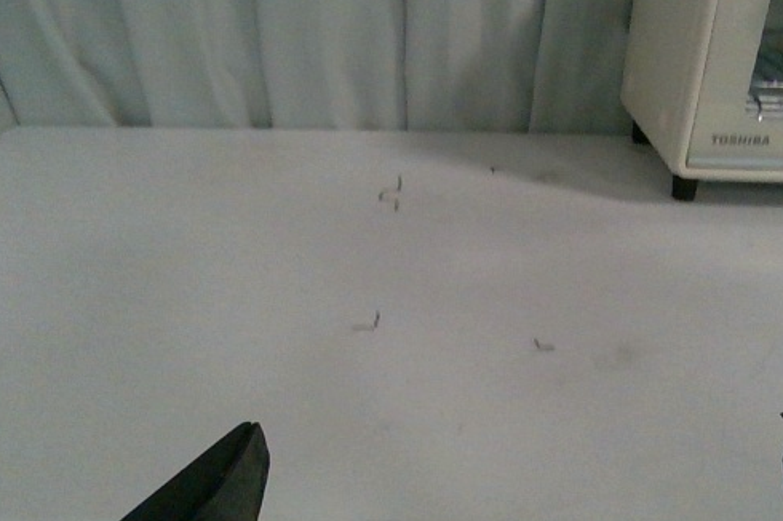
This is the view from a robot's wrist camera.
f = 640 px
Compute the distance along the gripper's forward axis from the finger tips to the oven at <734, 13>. 39.7 cm
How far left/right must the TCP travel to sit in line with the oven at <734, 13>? right: 18.5 cm
